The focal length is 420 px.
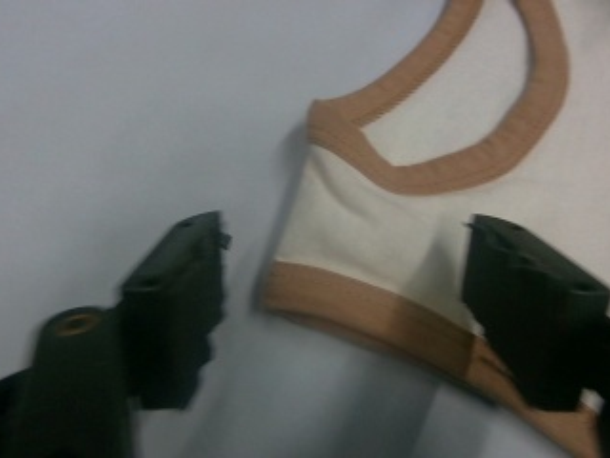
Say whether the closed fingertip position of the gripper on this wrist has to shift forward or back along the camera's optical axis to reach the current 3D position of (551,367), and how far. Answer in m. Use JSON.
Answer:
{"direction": "back", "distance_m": 0.048}

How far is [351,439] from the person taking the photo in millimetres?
95

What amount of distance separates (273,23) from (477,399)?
0.134 m

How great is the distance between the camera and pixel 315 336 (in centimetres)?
10.3

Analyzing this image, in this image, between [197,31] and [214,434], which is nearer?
[214,434]

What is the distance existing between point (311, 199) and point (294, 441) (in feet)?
0.196

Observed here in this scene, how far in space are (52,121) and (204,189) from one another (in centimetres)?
5.4

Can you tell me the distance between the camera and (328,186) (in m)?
0.114

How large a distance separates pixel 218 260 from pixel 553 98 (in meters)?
0.123

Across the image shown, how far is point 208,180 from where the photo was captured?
120 millimetres

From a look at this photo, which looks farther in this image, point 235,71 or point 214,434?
point 235,71

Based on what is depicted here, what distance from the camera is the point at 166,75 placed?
0.135 m

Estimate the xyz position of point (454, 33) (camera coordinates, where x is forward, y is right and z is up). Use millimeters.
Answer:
(147, 53, 70)

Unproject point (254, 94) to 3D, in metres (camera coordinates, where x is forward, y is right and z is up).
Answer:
(0.133, -0.016, 0.043)

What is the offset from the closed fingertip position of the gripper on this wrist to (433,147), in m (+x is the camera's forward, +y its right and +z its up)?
(0.014, 0.029, 0.033)

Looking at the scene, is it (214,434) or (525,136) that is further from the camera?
(525,136)

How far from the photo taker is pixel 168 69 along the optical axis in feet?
0.447

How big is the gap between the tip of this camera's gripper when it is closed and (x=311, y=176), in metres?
0.024

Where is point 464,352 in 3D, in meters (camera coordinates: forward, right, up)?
(0.101, 0.039, -0.030)

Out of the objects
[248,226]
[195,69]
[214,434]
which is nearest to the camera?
[214,434]

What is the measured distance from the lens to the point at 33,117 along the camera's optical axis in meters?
0.127

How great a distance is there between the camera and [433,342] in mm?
101

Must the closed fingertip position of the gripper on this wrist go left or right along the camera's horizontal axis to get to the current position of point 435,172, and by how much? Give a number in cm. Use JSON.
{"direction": "right", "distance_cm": 2.9}

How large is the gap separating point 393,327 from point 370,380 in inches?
0.55

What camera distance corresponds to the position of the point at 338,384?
3.89 inches

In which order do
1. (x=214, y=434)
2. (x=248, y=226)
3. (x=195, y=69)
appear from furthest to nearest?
(x=195, y=69)
(x=248, y=226)
(x=214, y=434)

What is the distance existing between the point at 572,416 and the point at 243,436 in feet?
0.241
